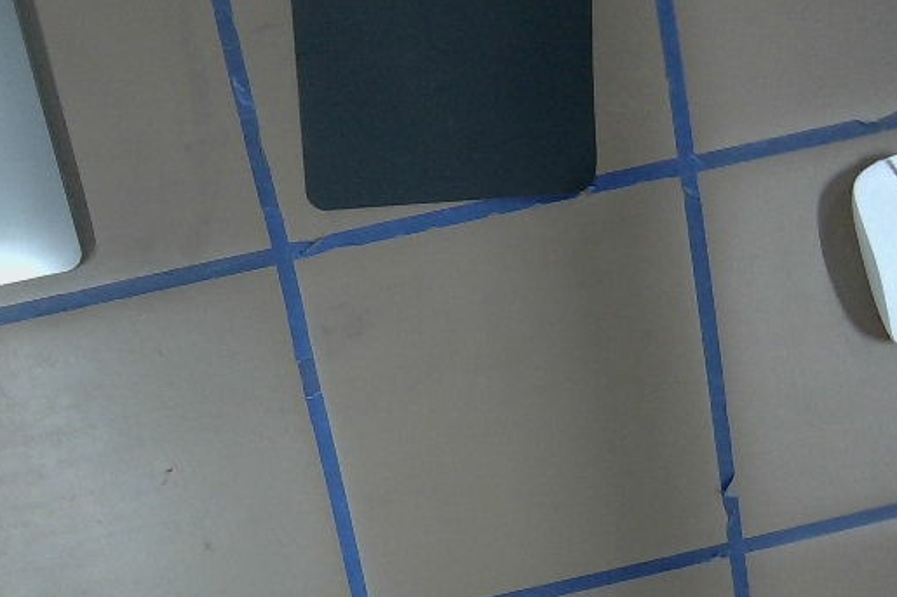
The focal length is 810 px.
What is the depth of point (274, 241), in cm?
46.1
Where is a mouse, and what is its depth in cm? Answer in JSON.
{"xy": [890, 187], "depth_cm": 45.7}
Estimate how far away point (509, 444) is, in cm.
49.2
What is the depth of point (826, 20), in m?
0.457
